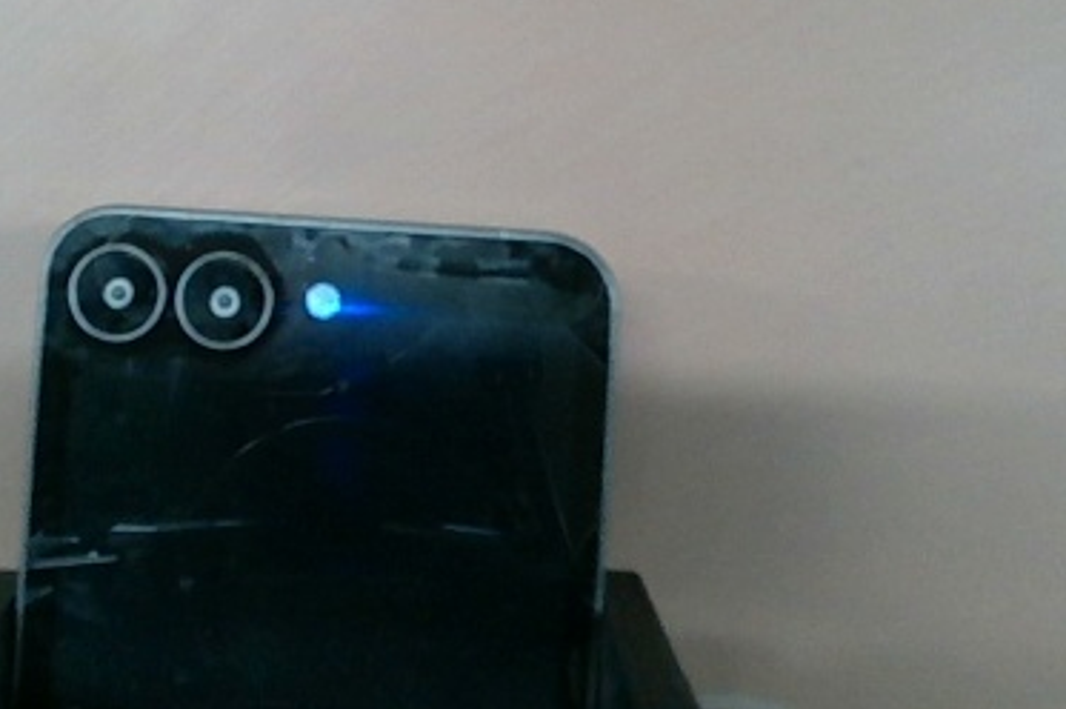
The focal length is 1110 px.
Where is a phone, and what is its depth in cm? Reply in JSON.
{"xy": [312, 587], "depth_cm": 14.2}
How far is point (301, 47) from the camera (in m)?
0.172
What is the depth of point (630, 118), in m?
0.174
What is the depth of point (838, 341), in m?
0.175
